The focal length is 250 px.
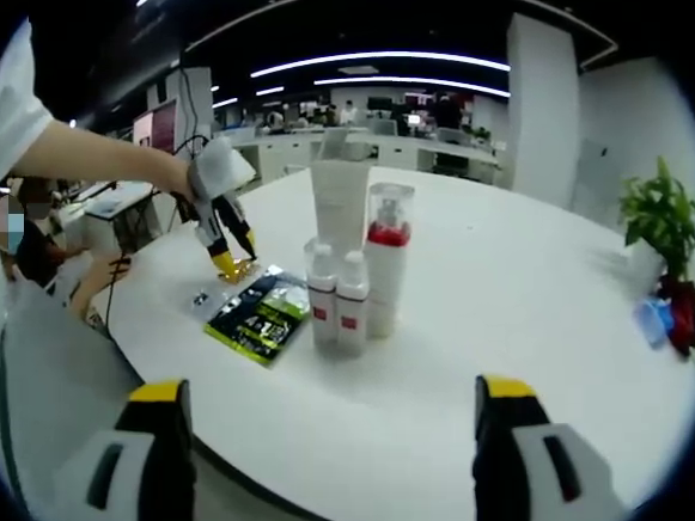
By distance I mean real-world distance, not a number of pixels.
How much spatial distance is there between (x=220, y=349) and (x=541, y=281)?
1.723 ft

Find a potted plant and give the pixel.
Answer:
(662, 222)

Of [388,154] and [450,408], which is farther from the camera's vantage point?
[388,154]

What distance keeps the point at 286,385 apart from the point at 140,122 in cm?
95.4

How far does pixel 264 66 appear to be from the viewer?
3982 millimetres

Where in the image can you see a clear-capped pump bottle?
(388, 261)

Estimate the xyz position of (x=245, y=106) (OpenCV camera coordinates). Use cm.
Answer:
(-224.9, -354.7, 460.6)

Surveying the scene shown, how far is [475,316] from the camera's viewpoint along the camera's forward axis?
302 millimetres

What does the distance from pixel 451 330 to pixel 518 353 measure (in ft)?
0.318

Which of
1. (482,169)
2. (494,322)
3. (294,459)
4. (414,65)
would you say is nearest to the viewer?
(294,459)

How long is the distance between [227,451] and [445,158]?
3.524 metres

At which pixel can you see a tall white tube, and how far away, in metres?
[341, 204], 0.230 metres

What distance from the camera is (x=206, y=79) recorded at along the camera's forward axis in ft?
11.143

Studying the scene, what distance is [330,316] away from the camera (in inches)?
9.28

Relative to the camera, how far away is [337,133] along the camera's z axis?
1.954 meters

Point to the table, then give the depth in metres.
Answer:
(528, 295), 0.333 metres

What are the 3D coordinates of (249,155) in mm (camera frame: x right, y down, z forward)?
(-1507, -1656, 3473)

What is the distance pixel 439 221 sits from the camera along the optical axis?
567 millimetres

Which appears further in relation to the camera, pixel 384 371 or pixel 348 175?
pixel 384 371

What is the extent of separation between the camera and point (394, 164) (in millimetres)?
2278

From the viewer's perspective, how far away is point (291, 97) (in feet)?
16.033
